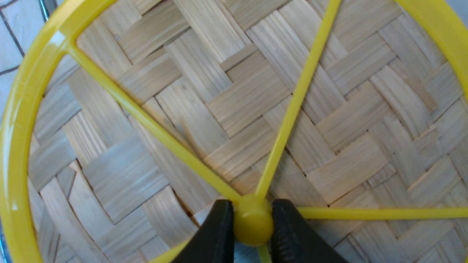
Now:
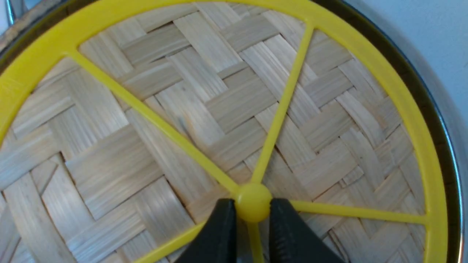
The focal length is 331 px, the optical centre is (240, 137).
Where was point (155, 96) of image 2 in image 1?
moved
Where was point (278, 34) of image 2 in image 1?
out of view
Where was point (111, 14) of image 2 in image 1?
out of view
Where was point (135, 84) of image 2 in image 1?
moved
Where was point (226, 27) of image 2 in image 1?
out of view
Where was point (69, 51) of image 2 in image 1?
moved
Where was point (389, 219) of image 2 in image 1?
moved
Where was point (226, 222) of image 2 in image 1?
on the gripper
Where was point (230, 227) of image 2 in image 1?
on the gripper
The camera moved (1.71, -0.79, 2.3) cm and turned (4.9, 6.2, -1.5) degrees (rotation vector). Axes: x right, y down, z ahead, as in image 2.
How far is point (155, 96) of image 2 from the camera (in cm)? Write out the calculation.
In image 1: it moved, so can't triangulate
Estimated depth ≈ 13.3 cm
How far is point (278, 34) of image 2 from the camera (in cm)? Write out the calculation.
In image 1: out of view, so can't triangulate
Estimated depth ≈ 15.9 cm
